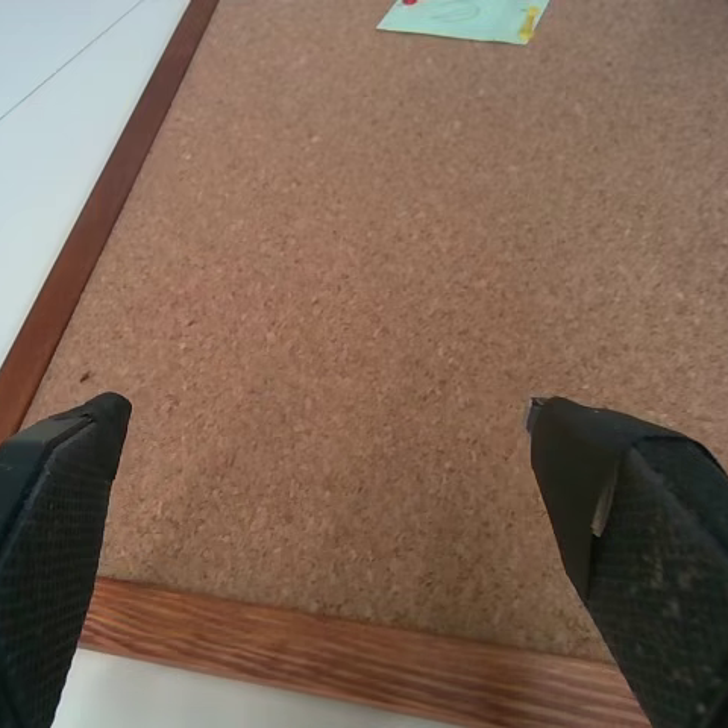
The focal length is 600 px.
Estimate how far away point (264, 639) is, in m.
0.151
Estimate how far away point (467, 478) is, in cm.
16.5
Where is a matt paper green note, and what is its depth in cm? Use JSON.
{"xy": [502, 23], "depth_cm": 28.8}
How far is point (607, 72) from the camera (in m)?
0.254
